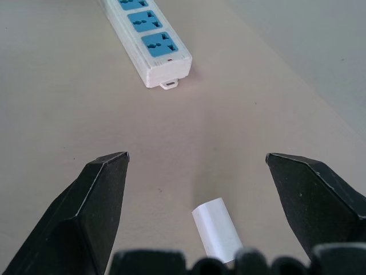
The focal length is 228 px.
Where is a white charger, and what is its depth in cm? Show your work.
Position in the image: (217, 231)
Opposite edges: (201, 241), (234, 227)
Size in pixels = √((234 - 201)² + (241 - 227)²) = 36 px
Actual size ≈ 2.9 cm
Depth = focal length · actual size / size in pixels = 228 · 2.9 / 36 = 18.4 cm
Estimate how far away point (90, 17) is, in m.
0.296
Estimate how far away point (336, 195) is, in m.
0.063
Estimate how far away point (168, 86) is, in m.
0.264
